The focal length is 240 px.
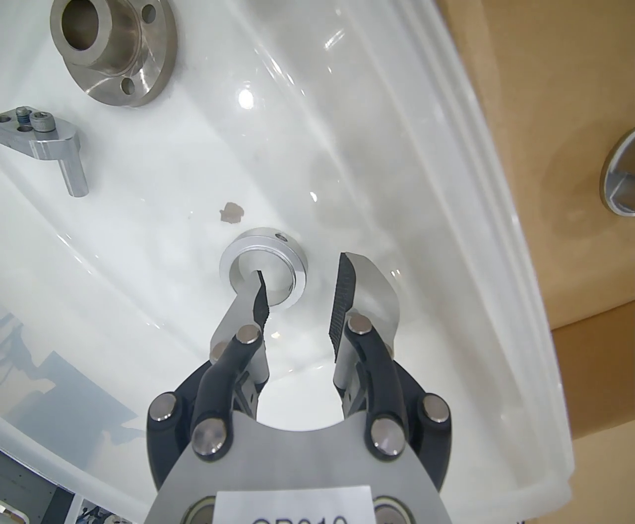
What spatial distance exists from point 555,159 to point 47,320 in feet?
1.22

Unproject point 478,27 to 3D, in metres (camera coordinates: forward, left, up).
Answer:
(0.090, -0.072, 0.098)

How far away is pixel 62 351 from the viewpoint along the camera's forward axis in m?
0.20

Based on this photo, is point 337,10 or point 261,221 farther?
point 261,221

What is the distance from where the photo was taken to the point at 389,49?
9.8cm

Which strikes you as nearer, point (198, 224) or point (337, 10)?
point (337, 10)

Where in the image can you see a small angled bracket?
(46, 140)

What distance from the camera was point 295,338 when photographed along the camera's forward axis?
174mm

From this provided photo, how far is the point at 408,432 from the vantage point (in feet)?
0.20

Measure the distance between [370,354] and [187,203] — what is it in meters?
0.13

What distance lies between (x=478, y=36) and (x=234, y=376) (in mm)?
163

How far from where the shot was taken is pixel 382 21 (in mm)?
93

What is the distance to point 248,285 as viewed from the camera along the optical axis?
0.368ft

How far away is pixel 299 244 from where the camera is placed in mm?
141

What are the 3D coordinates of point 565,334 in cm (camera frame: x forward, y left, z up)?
(15.0, -17.6, -5.3)

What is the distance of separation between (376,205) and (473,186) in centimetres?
5.0

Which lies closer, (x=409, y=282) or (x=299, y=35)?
(x=299, y=35)

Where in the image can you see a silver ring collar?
[265, 265]

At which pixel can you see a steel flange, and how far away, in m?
(112, 46), 0.084 m

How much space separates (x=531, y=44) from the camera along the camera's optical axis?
0.292 ft
